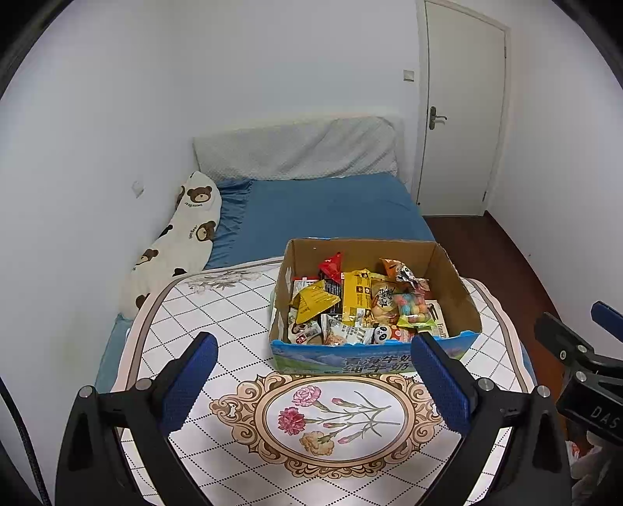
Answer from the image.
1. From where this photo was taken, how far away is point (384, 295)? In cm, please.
46.5 centimeters or so.
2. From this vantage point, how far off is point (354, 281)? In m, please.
That's 0.485 meters.
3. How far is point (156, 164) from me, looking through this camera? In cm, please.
It's 112.5 centimeters away.
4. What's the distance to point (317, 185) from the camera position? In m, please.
I'd estimate 1.596 meters.
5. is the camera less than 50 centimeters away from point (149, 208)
no
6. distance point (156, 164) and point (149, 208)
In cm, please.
Straight line: 28.9 centimeters.
